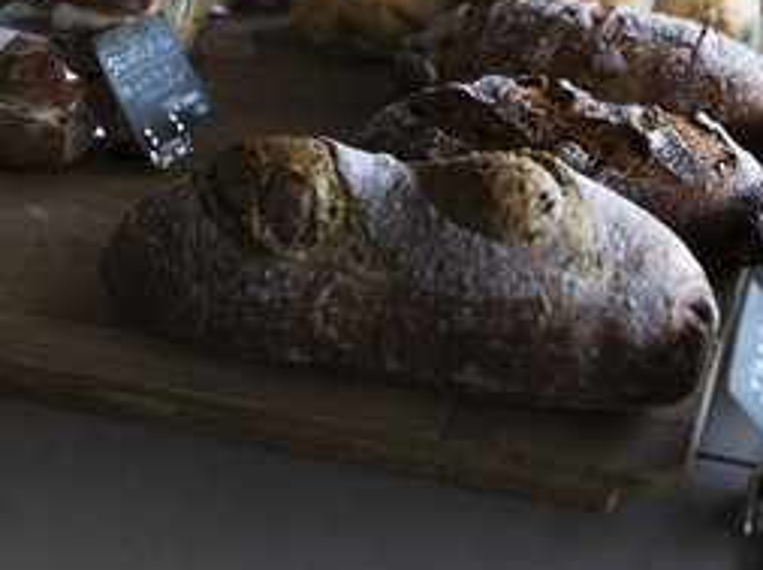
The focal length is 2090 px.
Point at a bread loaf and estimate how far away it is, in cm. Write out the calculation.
Position in the image: (420, 275)
Edge pixels: (113, 233), (716, 312)
Size in pixels = √((716 - 113)² + (312 - 233)²) = 608 px
Actual size ≈ 23.9 cm
Distance from the camera = focal length × actual size / size in pixels = 2090 × 23.9 / 608 = 82.2 cm
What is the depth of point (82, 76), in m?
0.97
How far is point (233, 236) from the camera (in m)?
0.83
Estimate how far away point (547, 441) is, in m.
0.81
